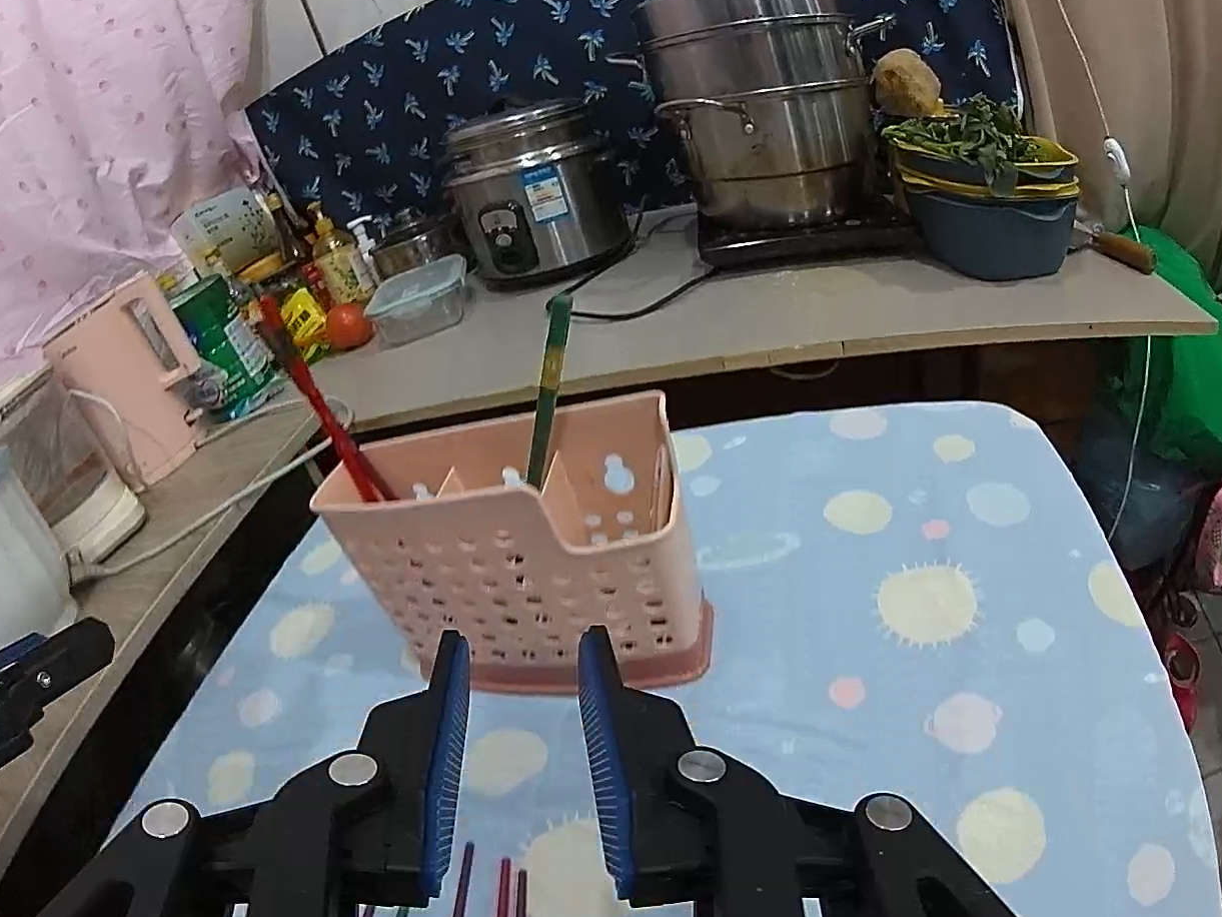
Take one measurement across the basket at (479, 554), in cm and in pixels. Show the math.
Actual span ≈ 15.9 cm
Edge pixels: (485, 422), (536, 692)
Span in the image = √((536 - 485)² + (692 - 422)²) = 275 px
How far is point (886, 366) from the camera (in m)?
0.588
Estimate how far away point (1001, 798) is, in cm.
19.2
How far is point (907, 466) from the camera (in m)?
0.386
